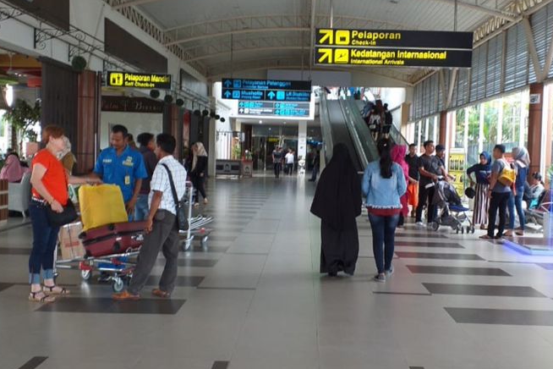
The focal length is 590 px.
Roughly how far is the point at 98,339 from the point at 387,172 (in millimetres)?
3593

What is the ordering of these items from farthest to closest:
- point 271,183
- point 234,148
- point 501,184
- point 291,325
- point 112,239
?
point 234,148 → point 271,183 → point 501,184 → point 112,239 → point 291,325

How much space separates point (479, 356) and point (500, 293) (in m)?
2.23

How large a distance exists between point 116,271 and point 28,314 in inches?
38.1

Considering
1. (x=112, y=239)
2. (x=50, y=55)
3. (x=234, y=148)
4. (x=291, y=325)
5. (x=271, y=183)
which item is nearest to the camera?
(x=291, y=325)

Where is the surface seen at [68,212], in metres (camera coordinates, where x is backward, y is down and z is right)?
(-5.44, 0.25, -1.89)

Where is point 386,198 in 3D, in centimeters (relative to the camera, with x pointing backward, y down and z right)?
(-651, 15, 121)

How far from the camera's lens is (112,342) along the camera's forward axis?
423 centimetres

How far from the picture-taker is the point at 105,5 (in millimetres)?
15609

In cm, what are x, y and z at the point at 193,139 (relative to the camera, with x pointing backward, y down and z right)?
(-2893, -220, -405)

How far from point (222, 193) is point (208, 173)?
13.1 meters

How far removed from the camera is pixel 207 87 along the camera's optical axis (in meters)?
32.8

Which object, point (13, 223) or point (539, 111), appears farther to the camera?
point (539, 111)

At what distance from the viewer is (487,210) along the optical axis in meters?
11.5

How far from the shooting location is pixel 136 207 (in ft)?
24.5

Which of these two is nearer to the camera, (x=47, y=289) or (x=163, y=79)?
(x=47, y=289)

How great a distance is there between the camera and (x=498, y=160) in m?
9.69

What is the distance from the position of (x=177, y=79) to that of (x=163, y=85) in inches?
337

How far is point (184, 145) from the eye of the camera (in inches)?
1040

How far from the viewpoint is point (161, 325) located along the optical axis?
4668 mm

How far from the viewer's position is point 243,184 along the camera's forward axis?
2552cm

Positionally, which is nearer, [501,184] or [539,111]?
[501,184]

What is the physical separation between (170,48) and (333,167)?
60.7 feet
